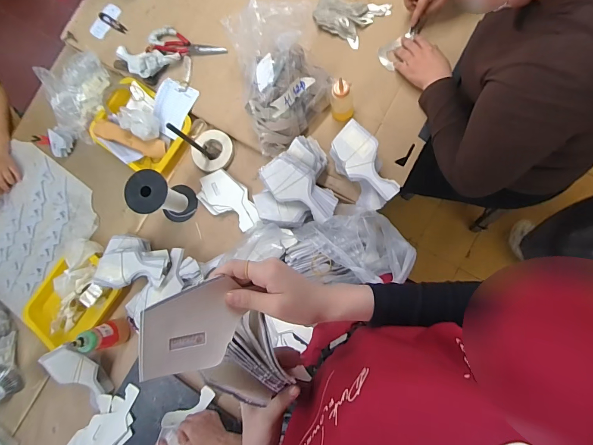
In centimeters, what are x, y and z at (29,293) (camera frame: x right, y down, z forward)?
(-72.5, 19.3, 92.9)

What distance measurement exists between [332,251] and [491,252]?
989mm

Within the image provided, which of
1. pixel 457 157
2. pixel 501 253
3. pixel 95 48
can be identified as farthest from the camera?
pixel 501 253

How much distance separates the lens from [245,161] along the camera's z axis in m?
0.873

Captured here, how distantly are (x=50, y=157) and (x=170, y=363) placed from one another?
2.972 ft

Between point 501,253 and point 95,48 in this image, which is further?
point 501,253

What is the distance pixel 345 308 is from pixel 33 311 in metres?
0.926

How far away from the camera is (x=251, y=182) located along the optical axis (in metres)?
0.873

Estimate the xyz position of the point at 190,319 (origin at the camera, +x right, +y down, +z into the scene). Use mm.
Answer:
(-107, 97, 344)

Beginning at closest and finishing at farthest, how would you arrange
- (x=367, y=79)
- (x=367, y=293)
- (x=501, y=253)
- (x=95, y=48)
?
(x=367, y=293) → (x=367, y=79) → (x=95, y=48) → (x=501, y=253)

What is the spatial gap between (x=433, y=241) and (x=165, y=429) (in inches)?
45.09

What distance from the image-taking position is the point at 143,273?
796mm

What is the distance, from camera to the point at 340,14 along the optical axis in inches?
33.03

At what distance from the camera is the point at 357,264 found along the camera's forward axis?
0.670 meters

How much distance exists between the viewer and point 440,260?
1.419m

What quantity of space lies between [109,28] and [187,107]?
31.8cm

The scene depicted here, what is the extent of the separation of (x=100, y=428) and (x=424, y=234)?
1.250 metres

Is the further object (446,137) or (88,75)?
(88,75)

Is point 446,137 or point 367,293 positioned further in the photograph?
point 446,137

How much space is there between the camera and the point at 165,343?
0.328 meters

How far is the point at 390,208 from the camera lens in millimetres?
1457

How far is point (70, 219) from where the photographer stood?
93.5cm

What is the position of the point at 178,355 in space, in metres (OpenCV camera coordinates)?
(-0.116, 0.130, 0.334)
